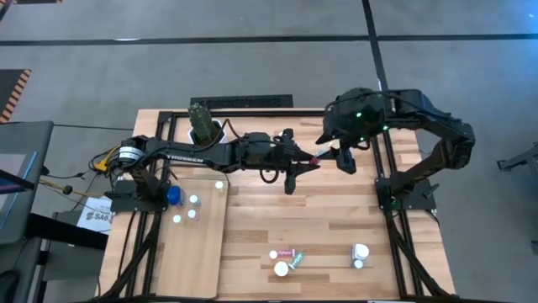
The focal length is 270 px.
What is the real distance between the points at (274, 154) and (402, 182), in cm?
46.3
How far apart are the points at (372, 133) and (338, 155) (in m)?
0.089
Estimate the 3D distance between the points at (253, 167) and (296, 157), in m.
0.128
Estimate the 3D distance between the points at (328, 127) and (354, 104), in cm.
8.3
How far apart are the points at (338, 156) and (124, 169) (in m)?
0.532
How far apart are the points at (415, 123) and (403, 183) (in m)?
0.414
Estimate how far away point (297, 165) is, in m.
0.715
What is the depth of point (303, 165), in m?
0.728
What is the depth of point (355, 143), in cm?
63.0
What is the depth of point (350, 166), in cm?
60.1
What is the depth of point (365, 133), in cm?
59.9
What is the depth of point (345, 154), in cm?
60.7
